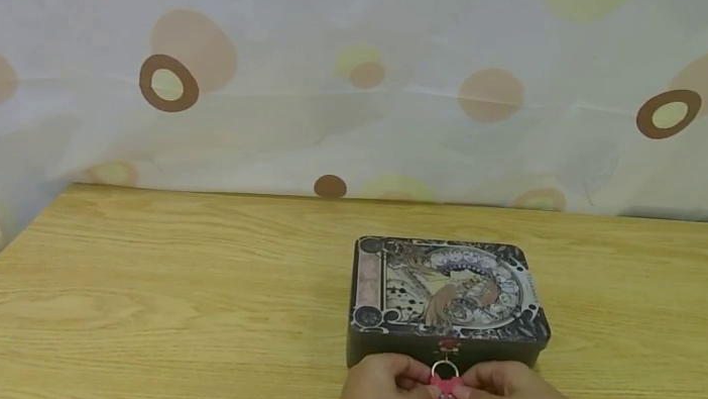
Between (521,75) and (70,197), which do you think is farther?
(70,197)

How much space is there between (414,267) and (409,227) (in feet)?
0.535

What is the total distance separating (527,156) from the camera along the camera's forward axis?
62.5 centimetres

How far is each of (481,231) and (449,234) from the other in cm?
4.3

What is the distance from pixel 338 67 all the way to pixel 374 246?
8.72 inches

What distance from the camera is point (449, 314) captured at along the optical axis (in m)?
0.449

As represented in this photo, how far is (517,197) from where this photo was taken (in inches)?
26.80

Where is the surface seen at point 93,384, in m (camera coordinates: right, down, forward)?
(-0.226, 0.177, 0.465)

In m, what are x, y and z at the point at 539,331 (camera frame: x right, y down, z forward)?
(0.159, 0.124, 0.436)

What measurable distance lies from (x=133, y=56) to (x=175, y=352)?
342 mm

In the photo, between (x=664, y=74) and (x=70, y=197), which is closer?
(x=664, y=74)

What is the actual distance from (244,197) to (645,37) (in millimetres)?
533

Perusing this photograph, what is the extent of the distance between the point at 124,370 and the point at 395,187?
0.376 metres

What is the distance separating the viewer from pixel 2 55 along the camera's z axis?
0.528 meters

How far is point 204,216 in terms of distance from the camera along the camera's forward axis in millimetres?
659

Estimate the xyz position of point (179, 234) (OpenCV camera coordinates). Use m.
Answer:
(-0.213, 0.046, 0.629)

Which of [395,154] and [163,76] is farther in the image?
[395,154]

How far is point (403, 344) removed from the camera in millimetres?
435

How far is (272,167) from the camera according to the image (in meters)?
0.657

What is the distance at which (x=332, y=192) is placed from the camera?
67.9 cm

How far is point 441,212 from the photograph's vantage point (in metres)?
0.686
